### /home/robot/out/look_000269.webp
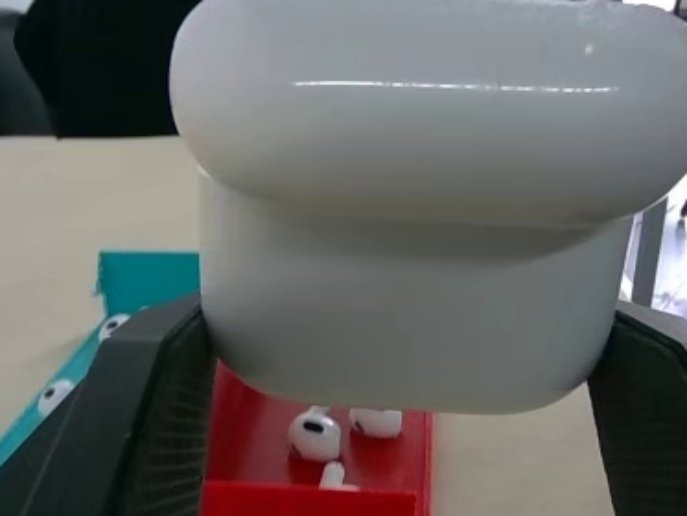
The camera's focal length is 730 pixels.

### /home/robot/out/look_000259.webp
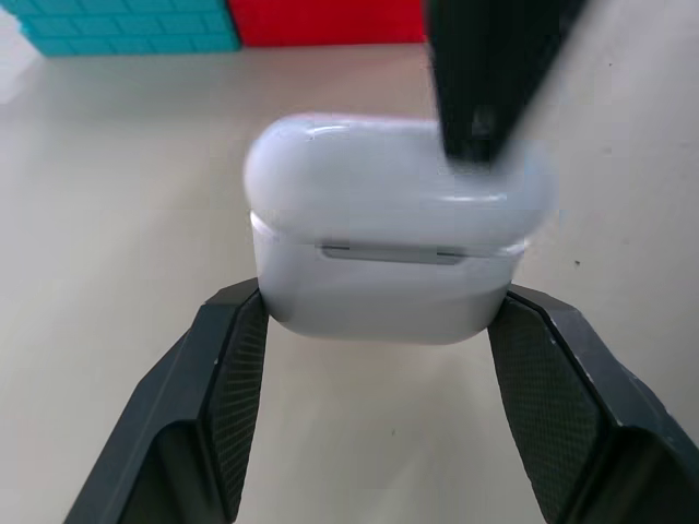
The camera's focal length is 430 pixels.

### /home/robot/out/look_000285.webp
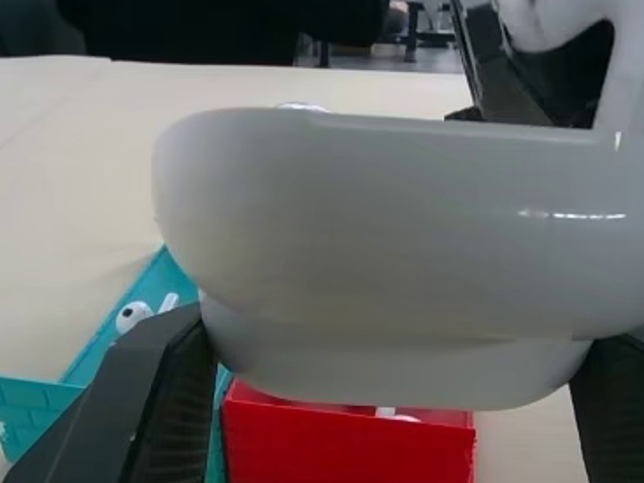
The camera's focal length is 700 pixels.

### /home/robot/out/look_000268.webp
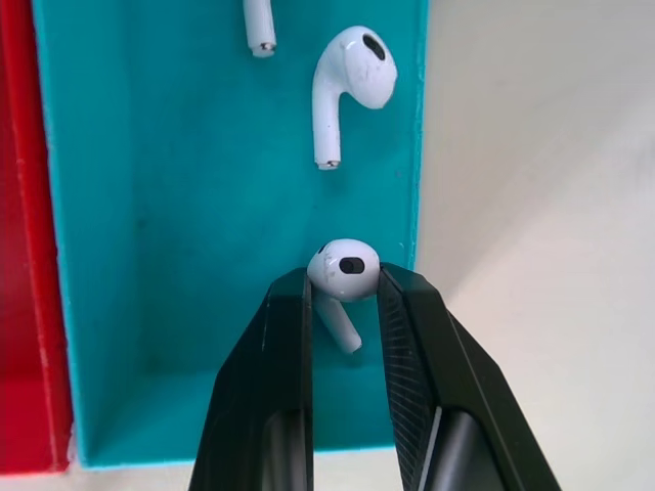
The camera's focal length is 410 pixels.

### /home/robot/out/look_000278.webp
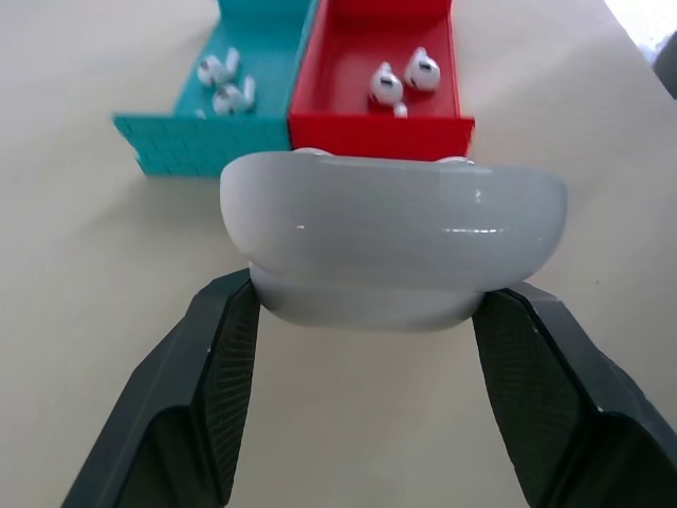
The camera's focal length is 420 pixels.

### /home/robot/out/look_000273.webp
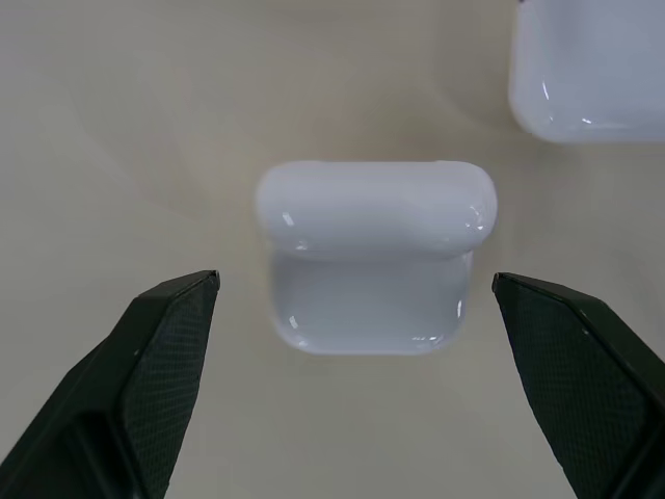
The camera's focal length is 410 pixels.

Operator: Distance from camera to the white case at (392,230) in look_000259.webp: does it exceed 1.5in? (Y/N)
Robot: Y
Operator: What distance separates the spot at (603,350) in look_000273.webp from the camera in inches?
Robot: 2.5in
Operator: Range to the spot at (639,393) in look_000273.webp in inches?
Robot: 2.3in
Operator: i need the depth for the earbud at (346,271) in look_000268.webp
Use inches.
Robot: 3.7in
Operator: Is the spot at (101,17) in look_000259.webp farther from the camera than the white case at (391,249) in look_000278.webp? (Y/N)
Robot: Y
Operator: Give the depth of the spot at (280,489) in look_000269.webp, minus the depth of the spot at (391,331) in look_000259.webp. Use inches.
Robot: 3.8in
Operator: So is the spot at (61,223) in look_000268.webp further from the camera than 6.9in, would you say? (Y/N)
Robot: N
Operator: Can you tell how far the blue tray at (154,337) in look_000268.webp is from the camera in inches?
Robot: 4.2in
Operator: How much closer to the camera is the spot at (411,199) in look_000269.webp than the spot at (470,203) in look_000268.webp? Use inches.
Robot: 1.6in
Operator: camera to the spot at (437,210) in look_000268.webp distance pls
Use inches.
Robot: 4.5in
